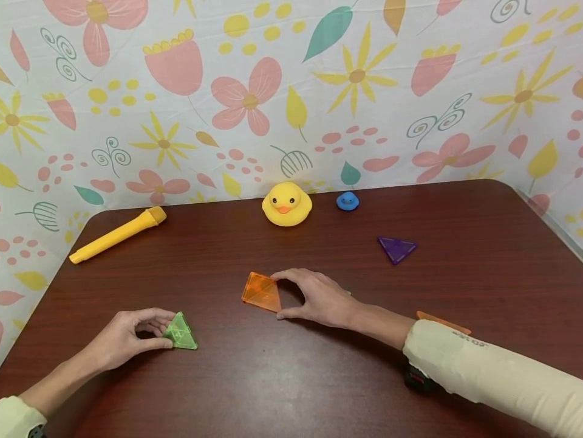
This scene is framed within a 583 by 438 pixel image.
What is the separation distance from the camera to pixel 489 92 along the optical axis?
52.8 cm

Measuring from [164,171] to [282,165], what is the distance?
0.262m

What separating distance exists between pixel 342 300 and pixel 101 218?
0.672 meters

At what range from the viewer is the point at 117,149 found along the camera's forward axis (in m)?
0.546

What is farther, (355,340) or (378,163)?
(378,163)

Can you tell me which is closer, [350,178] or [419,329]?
[419,329]

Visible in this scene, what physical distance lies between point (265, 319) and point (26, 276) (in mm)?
483

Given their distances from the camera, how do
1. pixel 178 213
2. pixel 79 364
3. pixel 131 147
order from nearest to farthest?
pixel 79 364 → pixel 131 147 → pixel 178 213

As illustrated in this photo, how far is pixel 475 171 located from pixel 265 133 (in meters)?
0.472

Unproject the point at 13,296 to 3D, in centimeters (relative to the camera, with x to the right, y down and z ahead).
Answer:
(-51.4, 16.1, 46.1)

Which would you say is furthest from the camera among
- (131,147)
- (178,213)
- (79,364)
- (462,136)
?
(178,213)

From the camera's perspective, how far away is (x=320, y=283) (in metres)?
0.457

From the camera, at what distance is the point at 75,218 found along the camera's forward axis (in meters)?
0.653

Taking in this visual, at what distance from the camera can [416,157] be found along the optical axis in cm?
63.9

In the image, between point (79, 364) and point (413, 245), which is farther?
point (413, 245)

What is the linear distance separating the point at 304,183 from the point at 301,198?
8.6 cm

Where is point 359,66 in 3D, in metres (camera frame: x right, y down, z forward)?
(0.100, -0.254, 0.458)

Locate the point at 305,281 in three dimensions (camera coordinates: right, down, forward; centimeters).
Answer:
(1.9, 10.8, 45.7)

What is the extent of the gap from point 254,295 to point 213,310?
8.1cm

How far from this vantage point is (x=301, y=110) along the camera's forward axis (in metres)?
0.525

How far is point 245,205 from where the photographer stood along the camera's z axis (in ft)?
2.327

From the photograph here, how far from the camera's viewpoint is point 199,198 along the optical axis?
696 millimetres

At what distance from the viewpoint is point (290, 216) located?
0.601 meters
